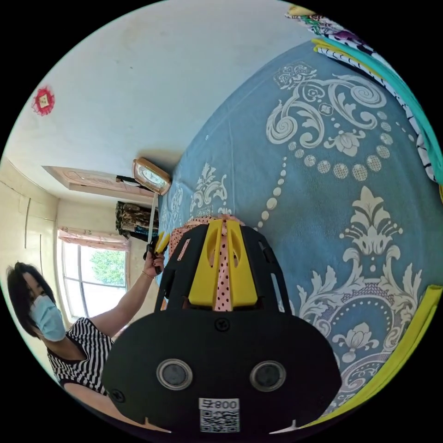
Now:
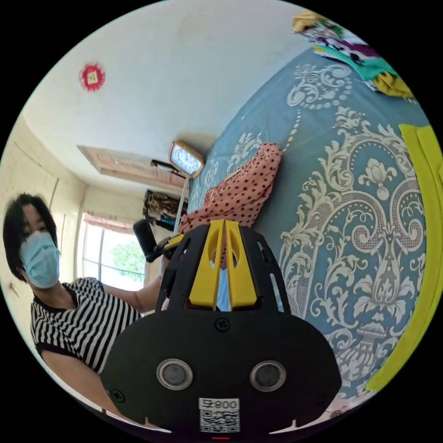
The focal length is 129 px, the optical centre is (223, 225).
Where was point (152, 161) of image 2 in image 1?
[117, 177]
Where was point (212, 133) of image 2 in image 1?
[176, 149]
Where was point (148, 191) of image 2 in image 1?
[119, 202]
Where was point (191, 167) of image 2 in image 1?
[158, 184]
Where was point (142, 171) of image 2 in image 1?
[110, 184]
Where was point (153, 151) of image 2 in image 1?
[117, 168]
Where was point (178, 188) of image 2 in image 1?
[149, 199]
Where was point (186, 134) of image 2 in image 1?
[147, 151]
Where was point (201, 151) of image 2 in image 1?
[166, 168]
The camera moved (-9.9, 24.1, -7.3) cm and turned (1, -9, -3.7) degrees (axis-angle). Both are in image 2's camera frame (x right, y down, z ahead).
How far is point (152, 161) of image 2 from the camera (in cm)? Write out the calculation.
In image 1: (117, 177)
Lens distortion: too large to triangulate
Estimated depth ≈ 161.2 cm
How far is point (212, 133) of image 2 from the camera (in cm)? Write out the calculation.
In image 1: (176, 149)
Lens distortion: too large to triangulate
Estimated depth ≈ 101.6 cm
